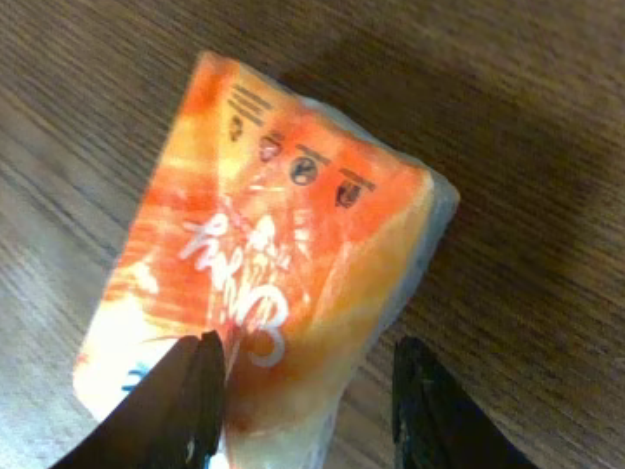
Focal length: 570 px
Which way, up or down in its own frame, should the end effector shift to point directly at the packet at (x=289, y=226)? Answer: up
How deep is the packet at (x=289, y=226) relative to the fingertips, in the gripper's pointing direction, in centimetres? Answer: 0.7 cm
